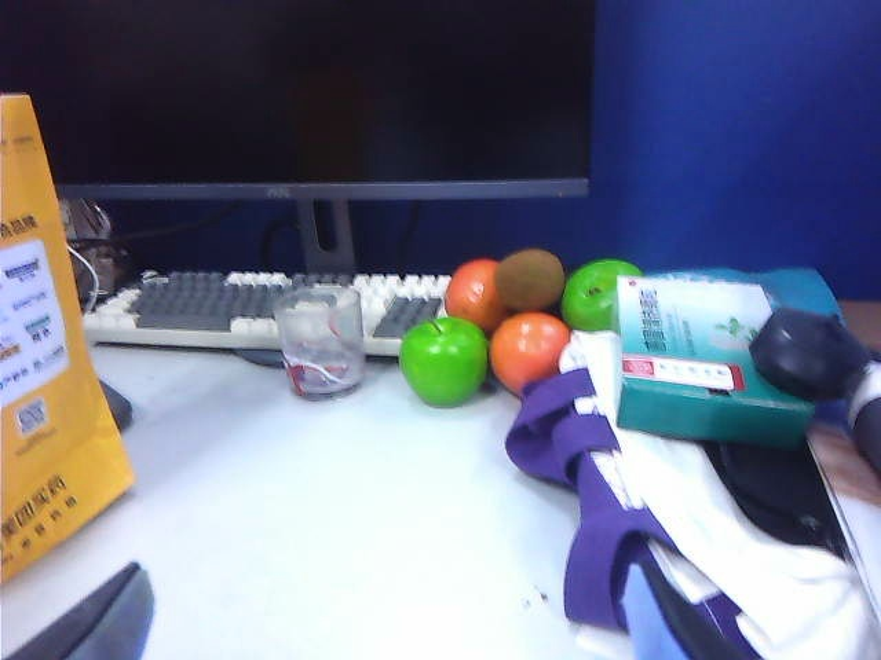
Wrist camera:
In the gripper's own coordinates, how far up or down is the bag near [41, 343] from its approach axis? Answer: 0.126 m down
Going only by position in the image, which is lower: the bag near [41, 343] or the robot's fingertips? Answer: the robot's fingertips
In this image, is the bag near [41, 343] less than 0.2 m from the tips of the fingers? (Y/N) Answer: N
